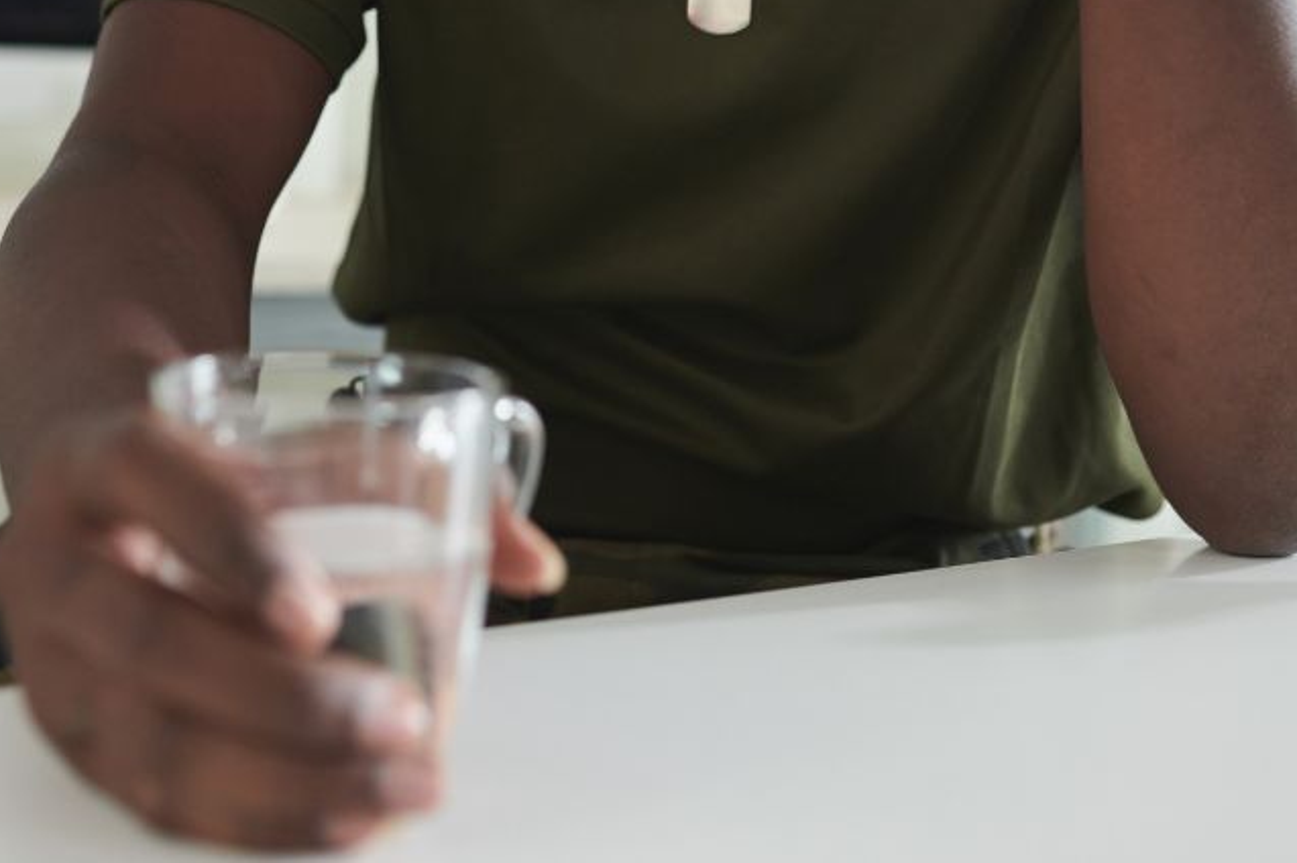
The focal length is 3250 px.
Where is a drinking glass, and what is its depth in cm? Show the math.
Location: (375, 487)
Edge pixels: (257, 357), (481, 625)
Size in the image = √((481 - 257)² + (625 - 357)²) = 349 px
Actual size ≈ 7.7 cm
Distance from the camera = focal length · actual size / size in the image = 3250 · 7.7 / 349 = 71.7 cm
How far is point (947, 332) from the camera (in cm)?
127.3
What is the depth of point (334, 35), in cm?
127.0
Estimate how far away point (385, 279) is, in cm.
136.9
